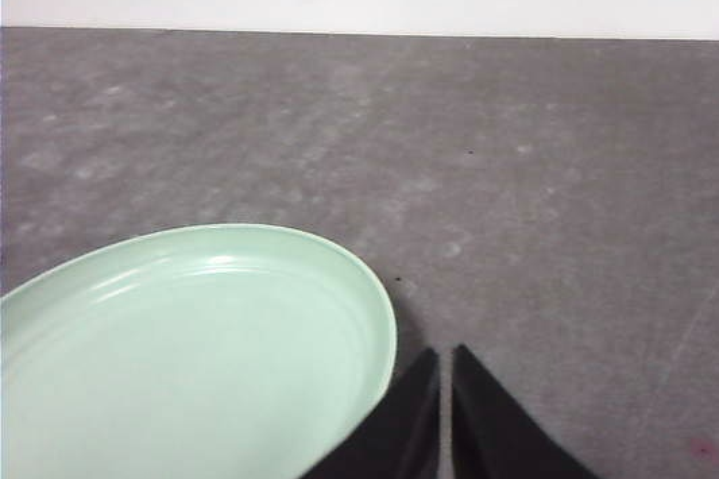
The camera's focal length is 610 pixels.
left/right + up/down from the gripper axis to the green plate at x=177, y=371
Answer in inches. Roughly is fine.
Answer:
Left: 5 inches, down: 4 inches
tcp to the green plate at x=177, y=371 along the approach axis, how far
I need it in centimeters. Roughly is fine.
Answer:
14 centimeters
